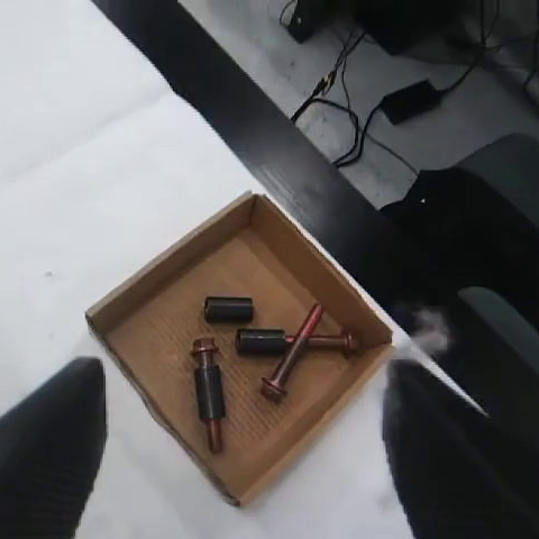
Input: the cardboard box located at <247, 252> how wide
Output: 166mm.
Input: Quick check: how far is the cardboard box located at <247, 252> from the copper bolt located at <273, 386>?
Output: 111mm.
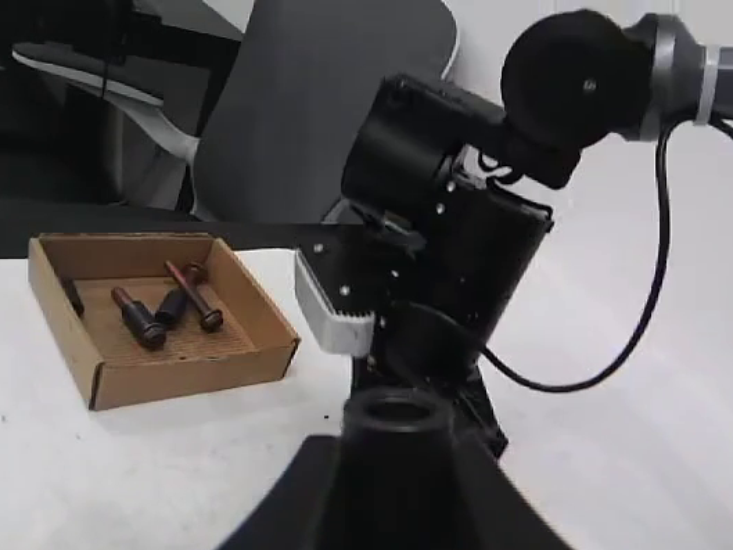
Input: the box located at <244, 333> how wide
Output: 160mm.
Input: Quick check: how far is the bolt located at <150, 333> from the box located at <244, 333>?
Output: 86mm.
